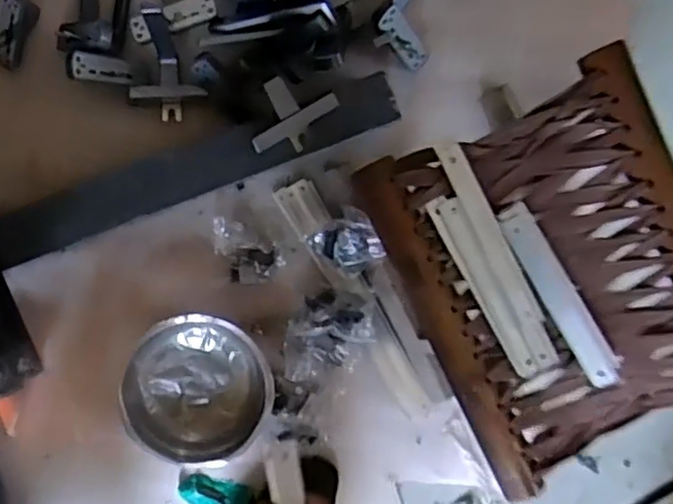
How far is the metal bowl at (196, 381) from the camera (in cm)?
79.6
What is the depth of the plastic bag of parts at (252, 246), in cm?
79.5
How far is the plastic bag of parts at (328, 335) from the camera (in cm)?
78.7
